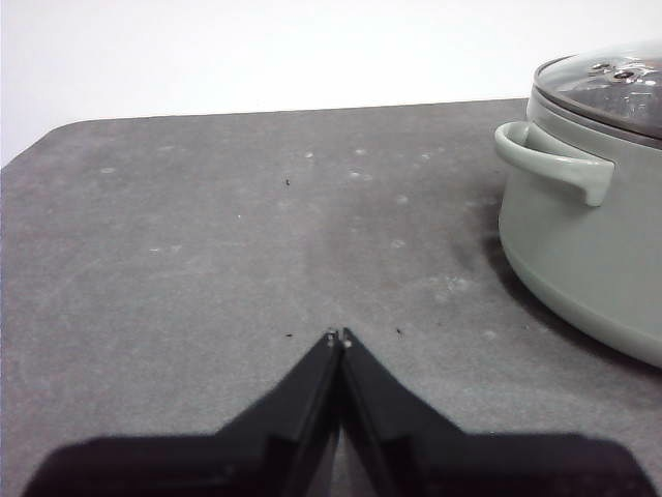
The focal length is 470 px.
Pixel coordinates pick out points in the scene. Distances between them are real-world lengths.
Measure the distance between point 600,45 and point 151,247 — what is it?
0.757m

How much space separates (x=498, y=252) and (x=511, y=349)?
0.113m

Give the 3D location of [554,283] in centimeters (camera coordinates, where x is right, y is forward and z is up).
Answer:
(13.1, 28.7, -2.1)

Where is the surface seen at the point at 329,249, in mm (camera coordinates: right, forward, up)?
(-8, 397, 0)

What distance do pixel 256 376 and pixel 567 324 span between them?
20.5 cm

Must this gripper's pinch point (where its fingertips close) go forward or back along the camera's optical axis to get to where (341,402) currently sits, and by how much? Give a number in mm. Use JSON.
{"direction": "back", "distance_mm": 20}

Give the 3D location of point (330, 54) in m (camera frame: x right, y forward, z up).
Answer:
(-0.012, 0.712, 0.294)

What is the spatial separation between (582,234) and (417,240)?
0.523 ft

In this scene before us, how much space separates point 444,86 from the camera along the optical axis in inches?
30.01

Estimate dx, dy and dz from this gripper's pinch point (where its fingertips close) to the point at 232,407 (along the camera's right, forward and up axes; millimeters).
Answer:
(-59, 130, -61)

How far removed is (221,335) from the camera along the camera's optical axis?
1.017ft

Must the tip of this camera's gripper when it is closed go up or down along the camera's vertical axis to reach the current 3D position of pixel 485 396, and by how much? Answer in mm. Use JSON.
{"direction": "down", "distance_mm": 56}

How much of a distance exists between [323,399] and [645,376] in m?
0.258

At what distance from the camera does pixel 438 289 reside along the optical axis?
34.8cm

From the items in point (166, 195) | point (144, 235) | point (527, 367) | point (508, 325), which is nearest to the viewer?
point (527, 367)

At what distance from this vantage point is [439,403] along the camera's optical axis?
26.3 cm

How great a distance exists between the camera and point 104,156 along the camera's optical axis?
1.933 feet

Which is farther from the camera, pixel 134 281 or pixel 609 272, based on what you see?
pixel 134 281

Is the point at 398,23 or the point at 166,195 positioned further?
the point at 398,23

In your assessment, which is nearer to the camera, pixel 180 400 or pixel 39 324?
pixel 180 400

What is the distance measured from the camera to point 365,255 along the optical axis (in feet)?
1.274

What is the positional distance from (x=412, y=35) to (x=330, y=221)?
0.421m

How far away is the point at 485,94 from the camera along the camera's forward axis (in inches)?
30.70

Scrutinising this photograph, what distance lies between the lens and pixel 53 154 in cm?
59.8

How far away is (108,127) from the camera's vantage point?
68.9 cm

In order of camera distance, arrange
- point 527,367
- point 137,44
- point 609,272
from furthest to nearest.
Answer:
point 137,44
point 527,367
point 609,272

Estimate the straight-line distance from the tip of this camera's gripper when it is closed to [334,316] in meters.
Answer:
0.193
